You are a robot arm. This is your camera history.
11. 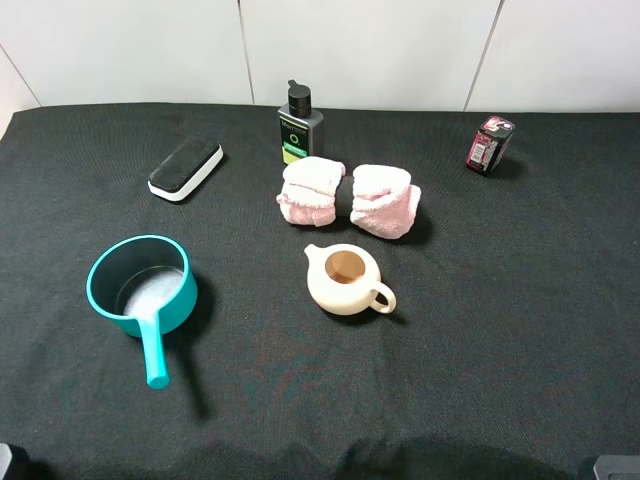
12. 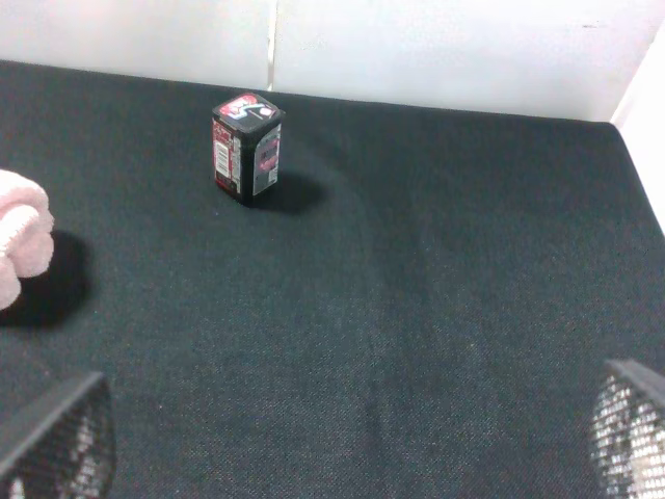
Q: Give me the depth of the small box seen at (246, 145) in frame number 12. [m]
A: Close to 0.487 m.
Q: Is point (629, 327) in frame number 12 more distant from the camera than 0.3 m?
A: yes
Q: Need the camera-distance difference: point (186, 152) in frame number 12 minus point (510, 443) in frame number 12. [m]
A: About 0.151 m further away.
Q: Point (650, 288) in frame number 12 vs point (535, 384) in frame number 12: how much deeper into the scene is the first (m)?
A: Point (650, 288) in frame number 12 is 0.078 m farther back.
